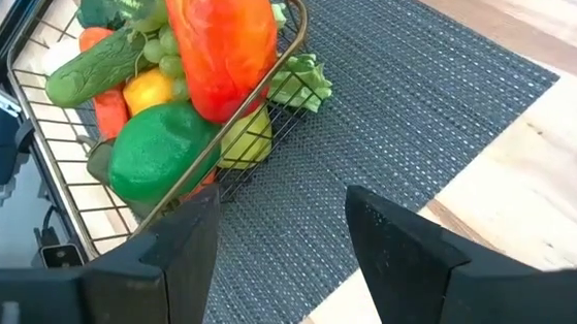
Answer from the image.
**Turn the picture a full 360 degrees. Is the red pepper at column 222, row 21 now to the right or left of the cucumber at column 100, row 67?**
right

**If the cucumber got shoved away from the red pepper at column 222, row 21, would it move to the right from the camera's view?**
no

